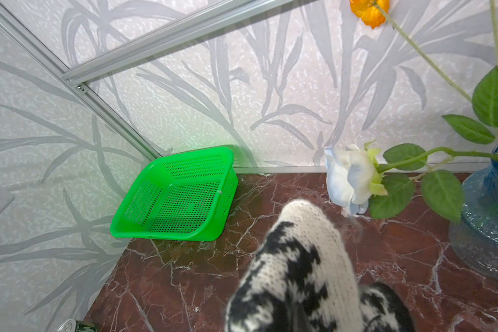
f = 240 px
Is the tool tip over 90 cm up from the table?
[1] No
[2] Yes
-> [1] No
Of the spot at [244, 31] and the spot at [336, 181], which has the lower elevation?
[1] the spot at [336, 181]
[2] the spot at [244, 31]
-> [1] the spot at [336, 181]
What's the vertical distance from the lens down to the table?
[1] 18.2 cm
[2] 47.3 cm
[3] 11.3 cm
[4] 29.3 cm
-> [2] 47.3 cm
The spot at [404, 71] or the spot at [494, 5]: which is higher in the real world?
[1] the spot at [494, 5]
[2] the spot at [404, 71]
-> [1] the spot at [494, 5]
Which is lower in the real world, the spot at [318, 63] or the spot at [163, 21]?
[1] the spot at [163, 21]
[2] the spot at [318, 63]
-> [2] the spot at [318, 63]
